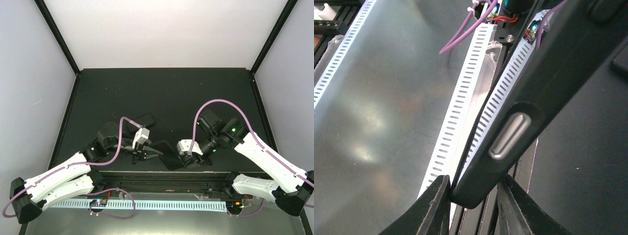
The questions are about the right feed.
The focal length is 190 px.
what's the forward distance to the slotted white duct at <457, 113> from the fingertips along the gripper's pointing direction
Options: 45cm | 26cm | 135cm | 78cm
26cm
Figure out if the end effector must move up or down in its own image frame to point at the case at <545, 83>.
Options: up | down
up
right of the claw: the case at <545, 83>?
Options: No | Yes
Yes
